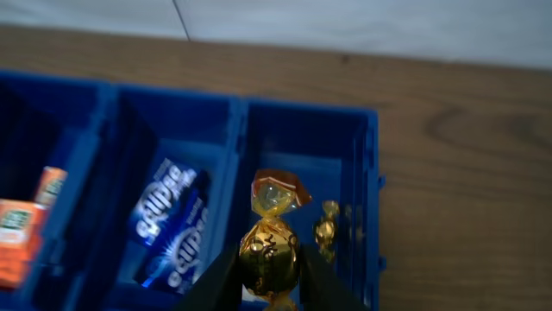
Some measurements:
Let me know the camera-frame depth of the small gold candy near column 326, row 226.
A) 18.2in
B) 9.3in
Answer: B
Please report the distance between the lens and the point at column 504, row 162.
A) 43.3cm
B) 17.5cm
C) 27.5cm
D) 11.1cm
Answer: C
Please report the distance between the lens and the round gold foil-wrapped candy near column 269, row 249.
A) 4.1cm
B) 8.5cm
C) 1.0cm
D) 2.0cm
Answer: B
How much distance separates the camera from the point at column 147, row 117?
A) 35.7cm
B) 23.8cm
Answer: B
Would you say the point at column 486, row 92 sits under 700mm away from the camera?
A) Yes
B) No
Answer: A
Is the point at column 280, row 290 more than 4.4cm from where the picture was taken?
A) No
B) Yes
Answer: B
